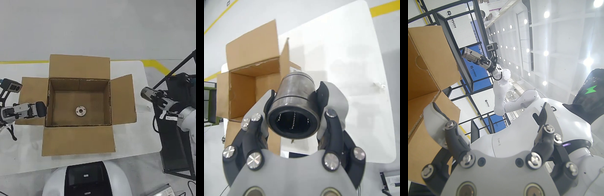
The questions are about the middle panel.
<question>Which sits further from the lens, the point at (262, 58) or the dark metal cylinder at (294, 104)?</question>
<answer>The point at (262, 58)</answer>
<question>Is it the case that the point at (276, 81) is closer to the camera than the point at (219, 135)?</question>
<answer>Yep</answer>
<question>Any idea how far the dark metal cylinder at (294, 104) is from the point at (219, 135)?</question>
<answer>249.3 centimetres</answer>
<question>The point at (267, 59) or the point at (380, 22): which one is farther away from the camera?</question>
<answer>The point at (380, 22)</answer>
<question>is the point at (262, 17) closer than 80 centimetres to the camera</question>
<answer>Nope</answer>
